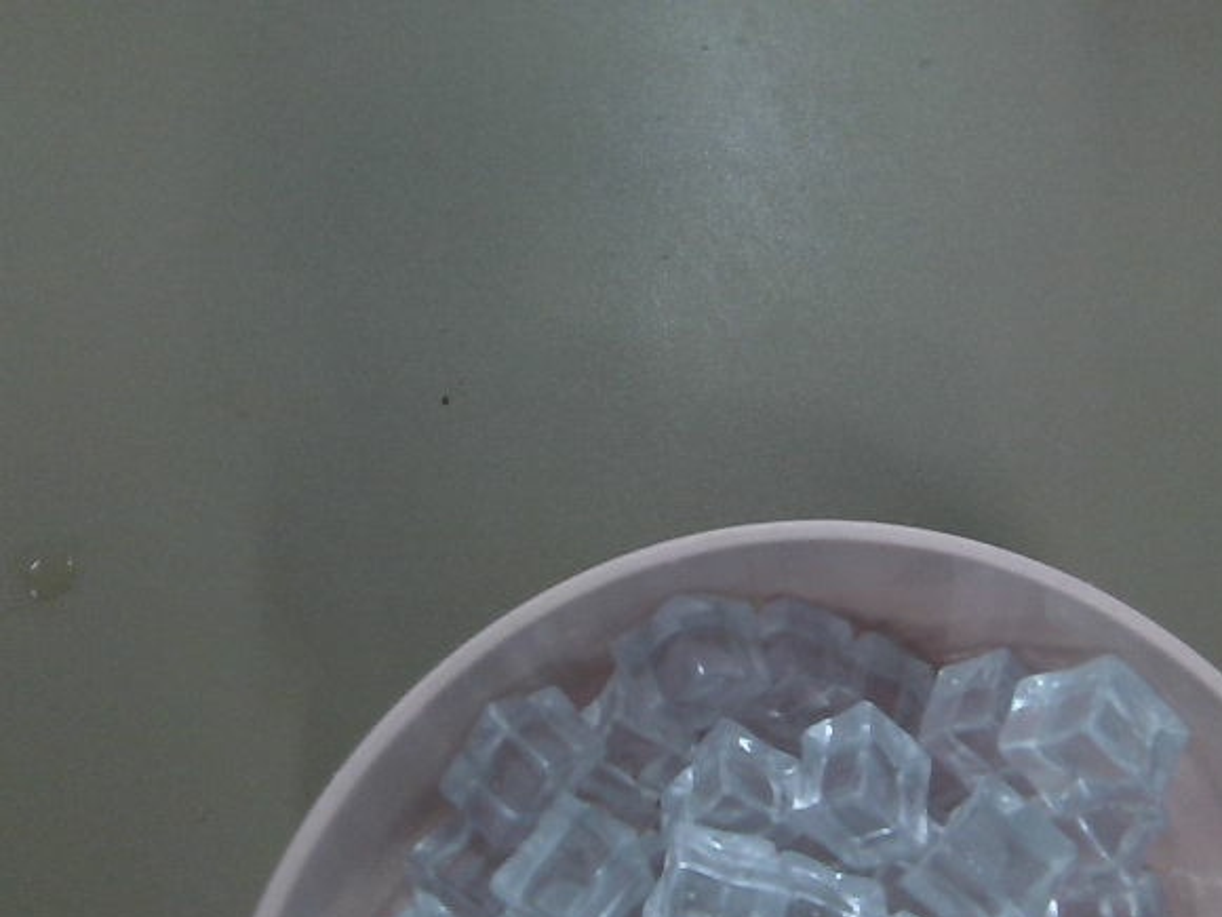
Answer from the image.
Q: Looking at the picture, what's the actual width of the ice at pixel 864,770? Use a full sentence.
A: From the image, the width of the ice at pixel 864,770 is estimated at 0.026 m.
Q: How far is the ice at pixel 864,770 from me, looking through this camera? Use a full sentence.
A: Relative to the camera, the ice at pixel 864,770 sits at a depth of 0.201 m.
